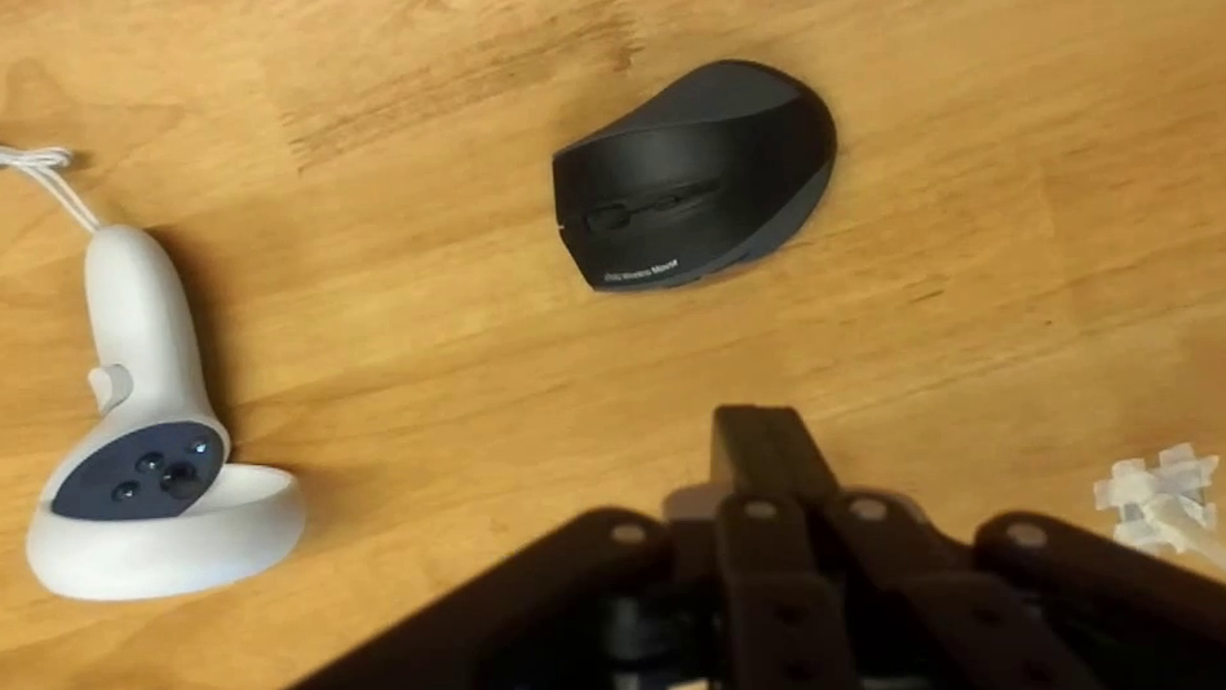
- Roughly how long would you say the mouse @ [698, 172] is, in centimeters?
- 10.2cm
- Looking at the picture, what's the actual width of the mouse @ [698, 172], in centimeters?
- 6.6cm
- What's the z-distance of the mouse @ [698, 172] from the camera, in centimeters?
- 31.9cm
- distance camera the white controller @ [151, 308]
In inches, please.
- 13.7in
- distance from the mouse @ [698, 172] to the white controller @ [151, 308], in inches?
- 8.0in
